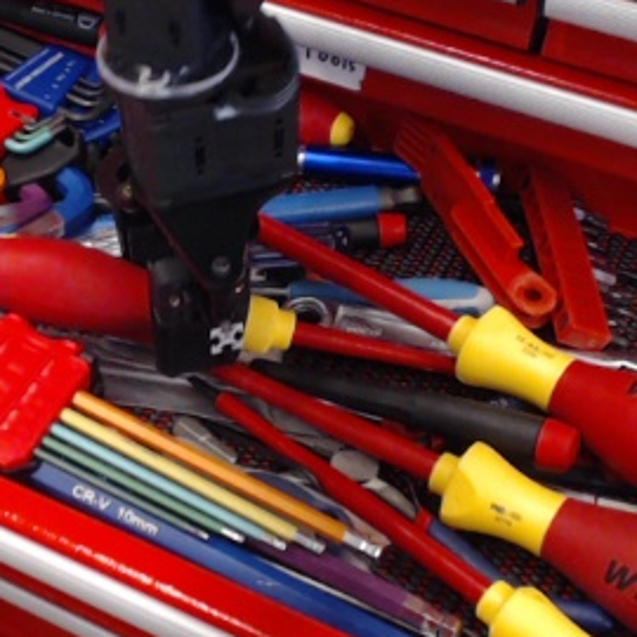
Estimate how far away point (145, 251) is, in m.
0.475
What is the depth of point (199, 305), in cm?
41.6
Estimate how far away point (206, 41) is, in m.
0.387
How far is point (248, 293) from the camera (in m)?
0.430
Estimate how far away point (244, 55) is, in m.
0.399
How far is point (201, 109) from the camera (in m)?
0.400
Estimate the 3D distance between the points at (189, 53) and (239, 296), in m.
0.080
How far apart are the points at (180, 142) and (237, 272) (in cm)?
4.1
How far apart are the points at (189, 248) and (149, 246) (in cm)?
6.9
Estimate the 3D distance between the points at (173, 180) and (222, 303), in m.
0.039
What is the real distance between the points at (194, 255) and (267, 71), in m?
0.055
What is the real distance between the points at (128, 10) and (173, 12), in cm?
1.3
